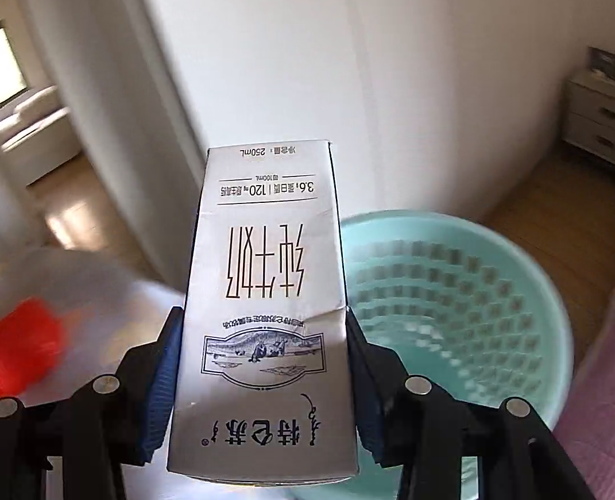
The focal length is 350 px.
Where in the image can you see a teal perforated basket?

[454, 307]

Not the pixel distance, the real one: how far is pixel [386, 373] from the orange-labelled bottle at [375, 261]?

not in this picture

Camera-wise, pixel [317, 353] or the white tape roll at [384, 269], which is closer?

not found

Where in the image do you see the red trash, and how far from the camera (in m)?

[20, 352], 0.205 meters

